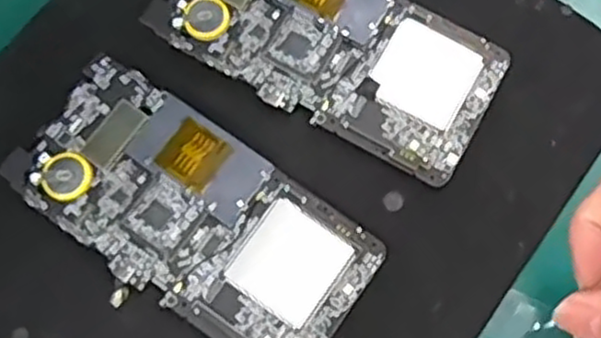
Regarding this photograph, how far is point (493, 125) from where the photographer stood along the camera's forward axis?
0.327m

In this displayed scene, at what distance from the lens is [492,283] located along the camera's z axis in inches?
12.28

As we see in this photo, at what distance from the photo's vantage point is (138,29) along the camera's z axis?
33.9 cm

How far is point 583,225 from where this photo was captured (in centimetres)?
26.1

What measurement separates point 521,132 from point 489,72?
31 millimetres

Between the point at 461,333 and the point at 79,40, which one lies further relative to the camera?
the point at 79,40

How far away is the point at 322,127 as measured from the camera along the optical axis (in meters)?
0.328

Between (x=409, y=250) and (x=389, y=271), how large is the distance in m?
0.012

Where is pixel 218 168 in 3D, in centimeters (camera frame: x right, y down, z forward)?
(-3.5, 0.0, 32.1)

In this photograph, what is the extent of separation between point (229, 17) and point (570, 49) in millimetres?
159

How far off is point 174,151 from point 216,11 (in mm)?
67

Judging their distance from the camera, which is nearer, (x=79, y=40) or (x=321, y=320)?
(x=321, y=320)

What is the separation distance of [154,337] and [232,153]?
0.083 meters

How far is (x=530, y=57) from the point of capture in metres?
0.333

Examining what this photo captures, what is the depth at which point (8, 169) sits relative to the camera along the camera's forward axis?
1.066 feet

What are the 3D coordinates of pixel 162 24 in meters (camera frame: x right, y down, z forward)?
(-0.062, -0.065, 0.338)

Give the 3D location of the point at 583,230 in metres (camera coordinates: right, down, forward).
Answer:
(0.104, 0.023, 0.261)

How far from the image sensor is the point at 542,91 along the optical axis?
0.330 m

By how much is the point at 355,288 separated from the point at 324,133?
2.76 inches

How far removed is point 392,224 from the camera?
31.9cm
